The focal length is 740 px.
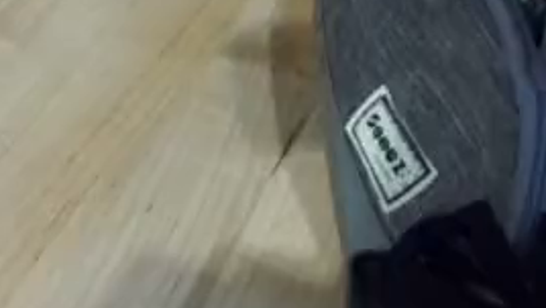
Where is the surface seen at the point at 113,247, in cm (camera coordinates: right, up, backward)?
(-5.3, -3.2, -25.4)

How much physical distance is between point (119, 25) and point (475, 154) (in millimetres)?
183

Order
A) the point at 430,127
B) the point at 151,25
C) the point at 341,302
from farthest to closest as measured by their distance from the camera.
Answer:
the point at 151,25 > the point at 341,302 > the point at 430,127

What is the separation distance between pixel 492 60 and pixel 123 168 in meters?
0.143

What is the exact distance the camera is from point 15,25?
32.0 centimetres

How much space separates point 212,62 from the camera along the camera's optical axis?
0.310 m

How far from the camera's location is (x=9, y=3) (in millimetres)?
328

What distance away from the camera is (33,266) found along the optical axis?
0.249 metres

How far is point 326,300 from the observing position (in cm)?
24.3

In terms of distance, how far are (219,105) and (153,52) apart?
40 mm

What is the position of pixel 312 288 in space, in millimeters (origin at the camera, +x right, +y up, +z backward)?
(14, -45, -246)

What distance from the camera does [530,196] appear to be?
18.3 cm

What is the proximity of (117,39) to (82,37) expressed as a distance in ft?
0.046

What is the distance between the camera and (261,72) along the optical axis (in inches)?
12.10

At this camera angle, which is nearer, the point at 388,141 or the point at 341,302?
the point at 388,141

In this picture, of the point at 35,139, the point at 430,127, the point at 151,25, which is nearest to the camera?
the point at 430,127

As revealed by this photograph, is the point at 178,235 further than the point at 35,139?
No

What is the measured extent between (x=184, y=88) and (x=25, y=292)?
0.329 ft

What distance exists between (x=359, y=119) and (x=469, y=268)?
71 mm

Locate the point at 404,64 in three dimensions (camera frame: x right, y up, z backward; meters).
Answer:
(0.038, 0.026, -0.211)

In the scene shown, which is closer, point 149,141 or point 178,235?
point 178,235

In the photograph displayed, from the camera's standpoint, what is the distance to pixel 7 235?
0.256 meters

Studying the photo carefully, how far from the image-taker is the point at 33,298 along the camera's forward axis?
0.793 ft
